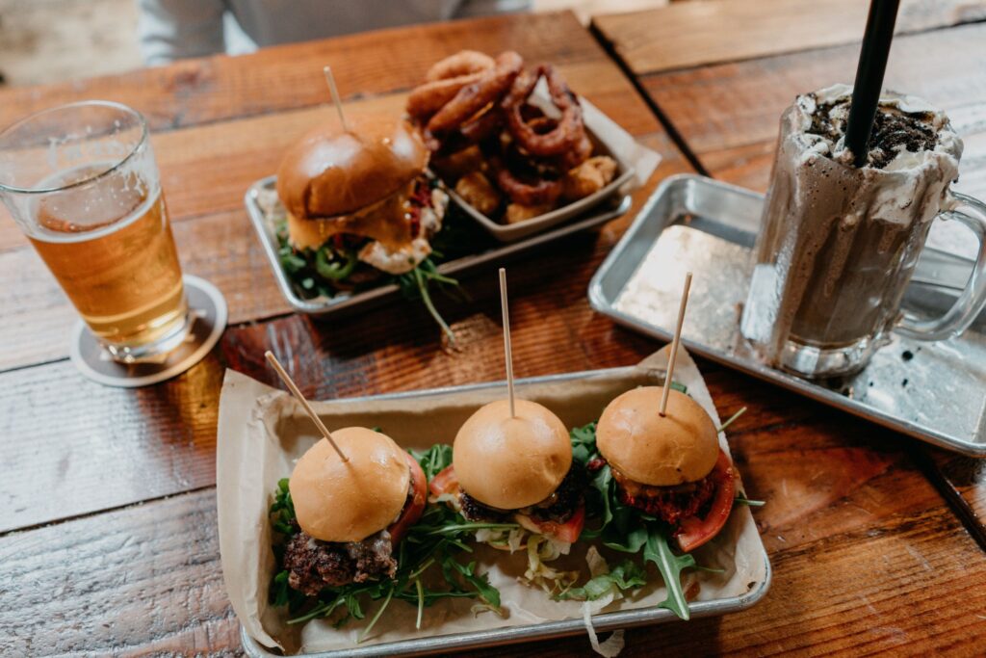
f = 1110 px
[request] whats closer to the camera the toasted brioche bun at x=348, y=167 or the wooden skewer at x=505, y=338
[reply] The toasted brioche bun at x=348, y=167 and the wooden skewer at x=505, y=338 differ in depth, and the closer of them is the wooden skewer.
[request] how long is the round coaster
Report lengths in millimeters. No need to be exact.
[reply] Measured along its longest side, the round coaster is about 95 mm.
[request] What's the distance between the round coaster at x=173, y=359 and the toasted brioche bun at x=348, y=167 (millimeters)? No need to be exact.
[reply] The vector from the round coaster at x=173, y=359 to the toasted brioche bun at x=348, y=167 has a length of 160 mm.
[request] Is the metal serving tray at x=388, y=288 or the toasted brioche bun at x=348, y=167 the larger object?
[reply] Going by longest dimension, the larger of the toasted brioche bun at x=348, y=167 and the metal serving tray at x=388, y=288 is the metal serving tray.
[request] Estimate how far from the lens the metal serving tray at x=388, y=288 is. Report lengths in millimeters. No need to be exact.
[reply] The distance between the lens and the metal serving tray at x=388, y=288 is 692 mm.
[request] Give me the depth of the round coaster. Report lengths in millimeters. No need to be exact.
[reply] The scene depth at the round coaster is 682 mm.
